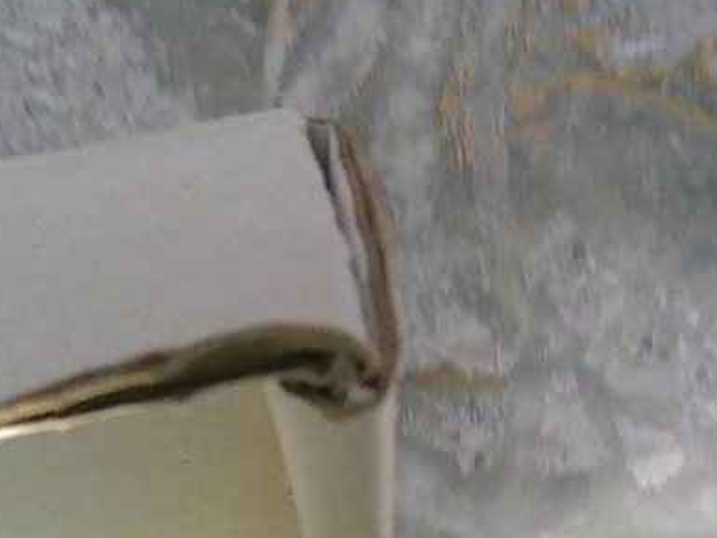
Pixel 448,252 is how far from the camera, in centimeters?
roughly 13.2 centimeters
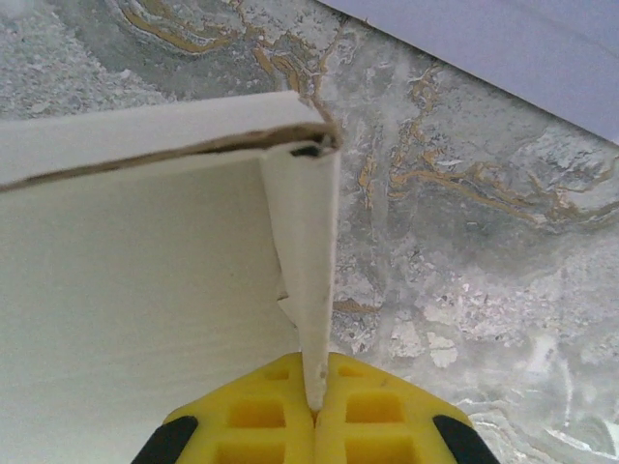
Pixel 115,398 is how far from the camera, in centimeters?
roughly 13.3 centimeters
